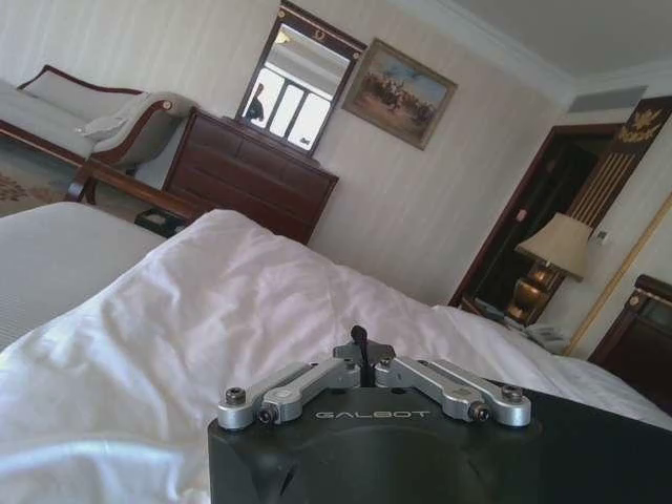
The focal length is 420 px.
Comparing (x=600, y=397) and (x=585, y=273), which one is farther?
(x=585, y=273)

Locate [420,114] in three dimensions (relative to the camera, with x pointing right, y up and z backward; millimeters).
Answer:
(699, 1222, -3526)

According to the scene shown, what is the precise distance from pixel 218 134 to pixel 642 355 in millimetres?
2867

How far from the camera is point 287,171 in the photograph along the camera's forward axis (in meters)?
3.08

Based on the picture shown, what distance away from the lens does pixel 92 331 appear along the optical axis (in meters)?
0.58

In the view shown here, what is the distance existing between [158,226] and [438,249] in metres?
2.43

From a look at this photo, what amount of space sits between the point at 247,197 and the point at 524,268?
8.187 feet

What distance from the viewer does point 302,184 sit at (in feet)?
10.22

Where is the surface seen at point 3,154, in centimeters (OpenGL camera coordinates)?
(-226.6, 70.0, -277.6)

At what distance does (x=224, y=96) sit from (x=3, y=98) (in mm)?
1437

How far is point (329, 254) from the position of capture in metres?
3.80

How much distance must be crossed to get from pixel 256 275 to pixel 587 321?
7.057ft

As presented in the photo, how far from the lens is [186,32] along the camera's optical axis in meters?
3.17

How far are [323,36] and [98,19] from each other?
5.592ft

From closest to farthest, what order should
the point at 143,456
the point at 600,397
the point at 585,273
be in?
the point at 143,456 < the point at 600,397 < the point at 585,273

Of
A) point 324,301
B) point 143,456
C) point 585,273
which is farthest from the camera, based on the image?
point 585,273

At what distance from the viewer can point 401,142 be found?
3.58 m

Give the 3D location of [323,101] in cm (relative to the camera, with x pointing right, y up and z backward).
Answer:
(-12.0, 128.5, -338.7)

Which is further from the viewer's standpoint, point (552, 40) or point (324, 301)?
point (552, 40)

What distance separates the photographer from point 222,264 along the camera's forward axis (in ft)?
3.69

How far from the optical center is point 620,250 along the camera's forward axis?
8.014 ft

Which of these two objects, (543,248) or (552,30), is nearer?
(543,248)

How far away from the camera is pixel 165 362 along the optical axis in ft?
2.03
